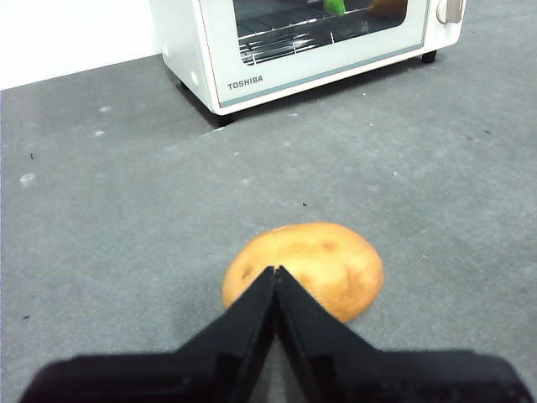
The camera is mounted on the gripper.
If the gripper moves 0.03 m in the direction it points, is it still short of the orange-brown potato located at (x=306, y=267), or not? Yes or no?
Yes.

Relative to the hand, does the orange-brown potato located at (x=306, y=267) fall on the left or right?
Right.

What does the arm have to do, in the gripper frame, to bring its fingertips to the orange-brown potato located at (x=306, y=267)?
Right: 0.015 m, down: 0.028 m and forward: 0.064 m.

